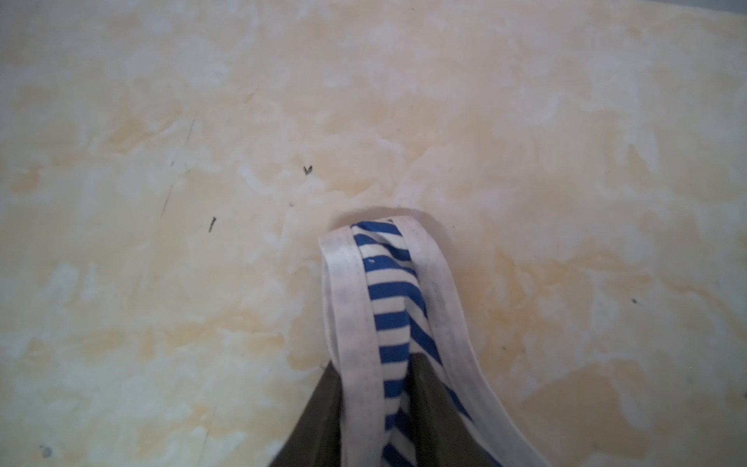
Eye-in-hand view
Could you estimate how far the shoulder strap at (x=380, y=308) is from the fingertips of the gripper?
1.1 in
